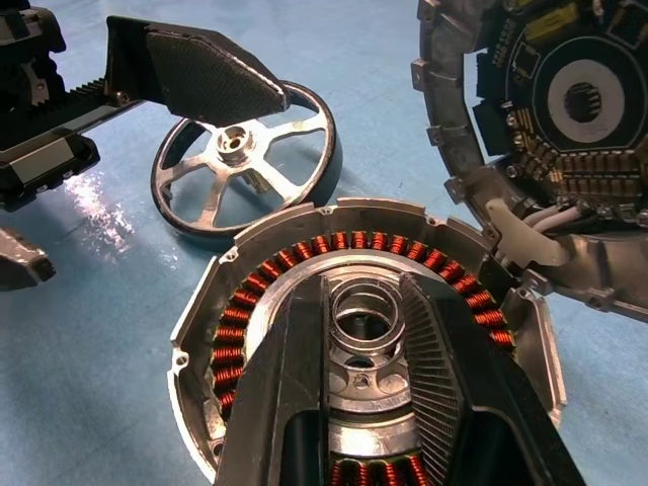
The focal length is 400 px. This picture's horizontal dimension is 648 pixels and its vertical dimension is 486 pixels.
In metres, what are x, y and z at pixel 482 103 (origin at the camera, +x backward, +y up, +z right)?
(-0.103, 0.036, 0.042)

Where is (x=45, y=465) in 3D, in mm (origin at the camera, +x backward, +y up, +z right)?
(-118, -66, -81)

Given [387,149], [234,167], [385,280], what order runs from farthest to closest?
[387,149]
[234,167]
[385,280]

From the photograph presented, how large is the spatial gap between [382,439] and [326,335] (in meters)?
0.030

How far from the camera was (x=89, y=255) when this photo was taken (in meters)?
0.174

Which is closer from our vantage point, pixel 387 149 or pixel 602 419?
pixel 602 419

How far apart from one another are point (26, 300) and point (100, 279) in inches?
1.16

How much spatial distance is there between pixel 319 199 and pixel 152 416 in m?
0.099

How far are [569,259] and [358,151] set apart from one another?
0.431ft

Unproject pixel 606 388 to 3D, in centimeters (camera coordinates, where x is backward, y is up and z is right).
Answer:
(-12.1, -4.4, 8.8)

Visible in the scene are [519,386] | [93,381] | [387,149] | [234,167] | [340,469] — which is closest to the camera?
[519,386]

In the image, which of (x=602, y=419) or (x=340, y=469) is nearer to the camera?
(x=340, y=469)

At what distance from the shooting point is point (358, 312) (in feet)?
0.361

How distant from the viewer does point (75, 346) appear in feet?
0.473

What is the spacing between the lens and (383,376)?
9.4 cm

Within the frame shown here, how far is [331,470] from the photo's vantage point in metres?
0.087

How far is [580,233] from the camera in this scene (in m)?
0.091

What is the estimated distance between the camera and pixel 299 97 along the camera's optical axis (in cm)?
19.6

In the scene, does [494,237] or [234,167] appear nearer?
[494,237]

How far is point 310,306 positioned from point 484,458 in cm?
4.1

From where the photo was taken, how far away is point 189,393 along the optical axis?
0.099 metres

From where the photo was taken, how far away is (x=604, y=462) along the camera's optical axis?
0.109 metres

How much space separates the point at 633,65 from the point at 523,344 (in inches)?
2.78
